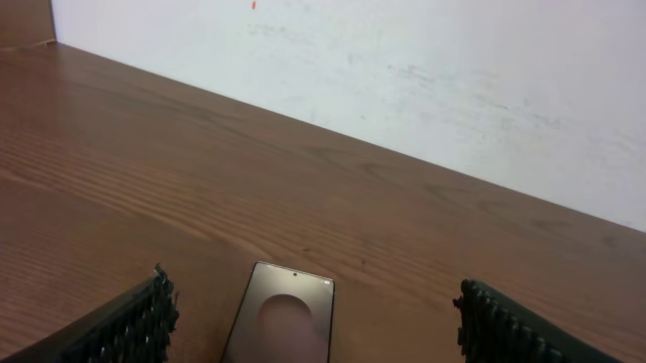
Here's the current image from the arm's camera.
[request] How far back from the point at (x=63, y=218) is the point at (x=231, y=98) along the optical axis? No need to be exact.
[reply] 32 cm
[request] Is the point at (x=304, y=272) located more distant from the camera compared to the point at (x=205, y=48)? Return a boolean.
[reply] false
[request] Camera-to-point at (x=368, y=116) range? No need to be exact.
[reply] 60 cm
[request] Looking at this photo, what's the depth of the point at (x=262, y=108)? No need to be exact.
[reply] 61 cm
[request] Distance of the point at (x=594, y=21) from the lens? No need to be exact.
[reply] 49 cm
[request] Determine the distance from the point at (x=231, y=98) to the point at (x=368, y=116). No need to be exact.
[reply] 26 cm
